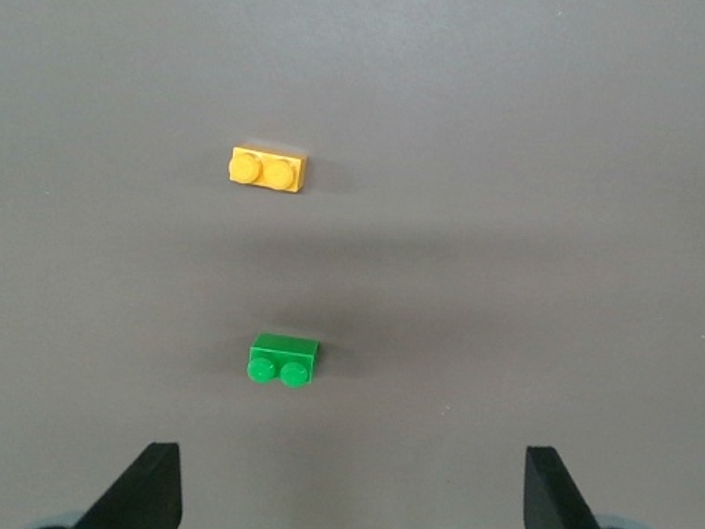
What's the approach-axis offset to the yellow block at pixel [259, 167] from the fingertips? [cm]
37.4cm.

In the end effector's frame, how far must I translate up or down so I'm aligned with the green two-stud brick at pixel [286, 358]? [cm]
Down: 9.2cm.

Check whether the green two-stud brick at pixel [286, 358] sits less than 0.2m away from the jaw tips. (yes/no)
No.

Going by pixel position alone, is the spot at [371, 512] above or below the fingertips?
Below.

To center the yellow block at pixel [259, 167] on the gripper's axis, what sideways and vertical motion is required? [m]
Left: 0.111m and up: 0.094m.

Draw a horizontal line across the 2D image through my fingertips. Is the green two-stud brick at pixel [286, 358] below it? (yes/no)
No.

